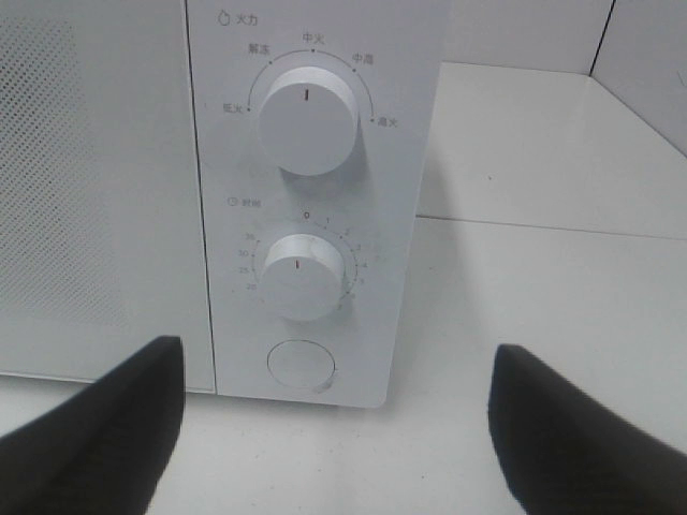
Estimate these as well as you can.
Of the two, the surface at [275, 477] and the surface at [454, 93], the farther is the surface at [454, 93].
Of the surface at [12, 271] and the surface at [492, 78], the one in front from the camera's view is the surface at [12, 271].
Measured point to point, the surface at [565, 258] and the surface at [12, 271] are 41.2 cm apart.
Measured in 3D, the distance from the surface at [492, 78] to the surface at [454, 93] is 13.2 cm.
